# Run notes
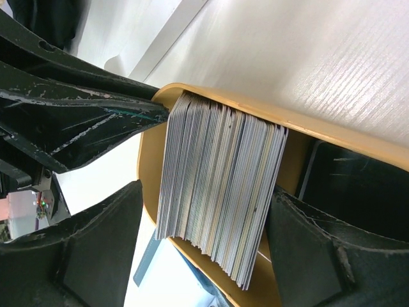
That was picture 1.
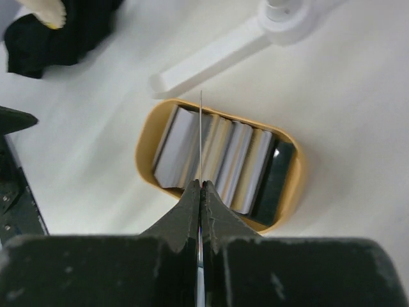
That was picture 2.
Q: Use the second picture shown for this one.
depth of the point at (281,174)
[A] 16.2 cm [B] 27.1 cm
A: B
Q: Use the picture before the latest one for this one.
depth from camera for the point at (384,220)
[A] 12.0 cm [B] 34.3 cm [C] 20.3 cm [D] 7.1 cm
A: A
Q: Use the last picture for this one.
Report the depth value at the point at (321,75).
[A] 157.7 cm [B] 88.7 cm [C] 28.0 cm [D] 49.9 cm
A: C
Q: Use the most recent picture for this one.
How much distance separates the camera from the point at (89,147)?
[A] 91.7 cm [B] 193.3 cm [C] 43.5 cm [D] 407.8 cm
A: C
